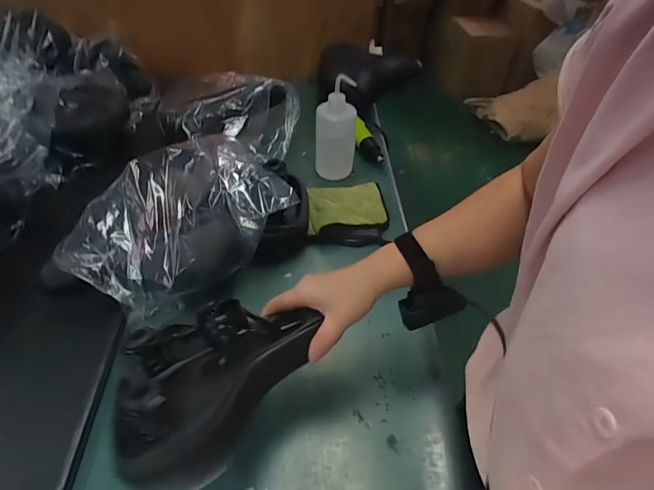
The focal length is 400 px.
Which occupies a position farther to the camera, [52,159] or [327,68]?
[327,68]

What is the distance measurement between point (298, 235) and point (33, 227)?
473 mm

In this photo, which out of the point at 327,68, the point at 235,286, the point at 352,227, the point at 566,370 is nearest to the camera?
the point at 566,370

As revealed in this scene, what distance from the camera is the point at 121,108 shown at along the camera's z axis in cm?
82.7

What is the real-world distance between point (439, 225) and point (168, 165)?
386 millimetres

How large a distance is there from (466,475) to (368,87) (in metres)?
0.82

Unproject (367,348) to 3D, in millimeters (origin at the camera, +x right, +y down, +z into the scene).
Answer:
(57, 148, 577)

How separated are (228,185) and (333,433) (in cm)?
33.4

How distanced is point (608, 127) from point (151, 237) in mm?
513

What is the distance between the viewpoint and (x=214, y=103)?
2.643 feet

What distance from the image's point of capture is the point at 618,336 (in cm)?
17.9

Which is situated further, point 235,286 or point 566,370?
point 235,286

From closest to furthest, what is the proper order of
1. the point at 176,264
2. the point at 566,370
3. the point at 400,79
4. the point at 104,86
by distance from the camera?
1. the point at 566,370
2. the point at 176,264
3. the point at 104,86
4. the point at 400,79

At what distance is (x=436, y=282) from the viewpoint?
44.6 centimetres

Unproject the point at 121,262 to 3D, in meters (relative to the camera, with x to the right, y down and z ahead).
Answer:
(-0.249, 0.022, 0.498)

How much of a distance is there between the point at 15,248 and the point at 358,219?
0.58 meters

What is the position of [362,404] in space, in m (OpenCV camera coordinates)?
(0.045, 0.203, 0.513)

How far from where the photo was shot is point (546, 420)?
0.697 feet

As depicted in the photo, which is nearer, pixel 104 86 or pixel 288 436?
pixel 288 436

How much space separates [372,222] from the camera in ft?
2.38

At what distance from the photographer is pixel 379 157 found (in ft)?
2.84

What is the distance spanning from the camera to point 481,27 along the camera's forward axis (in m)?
2.46

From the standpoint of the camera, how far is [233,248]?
0.57 metres
